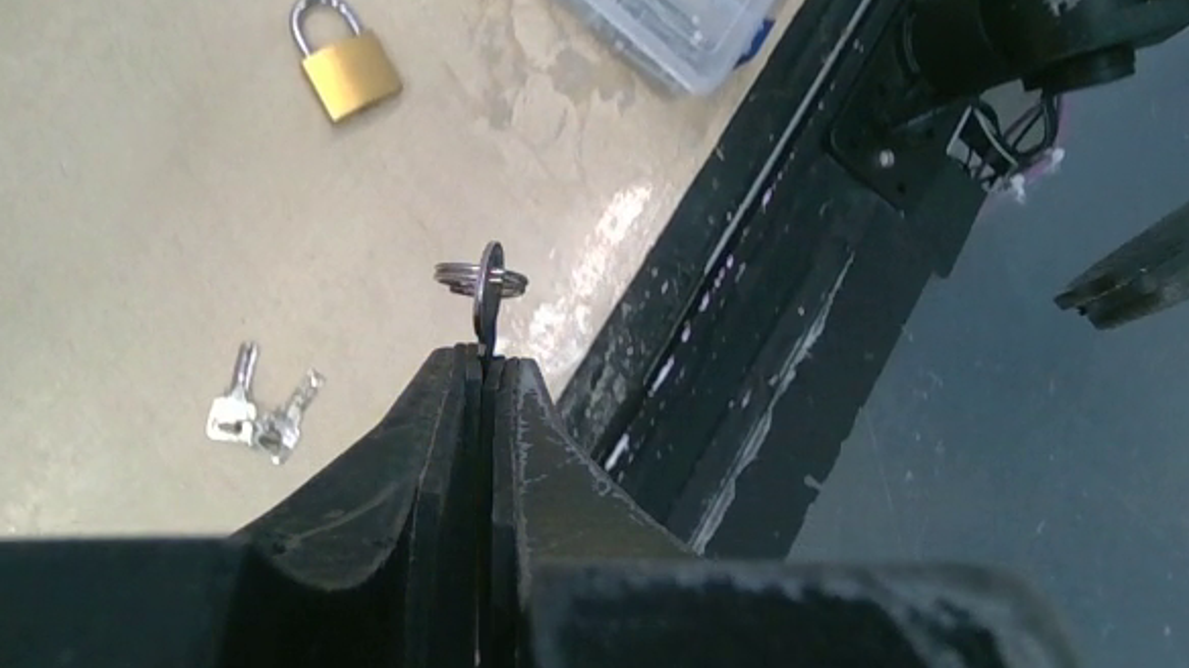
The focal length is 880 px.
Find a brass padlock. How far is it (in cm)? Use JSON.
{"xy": [351, 70], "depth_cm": 39.7}
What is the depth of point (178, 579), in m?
0.032
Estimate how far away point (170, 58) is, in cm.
38.1
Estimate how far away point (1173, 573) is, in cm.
55.3
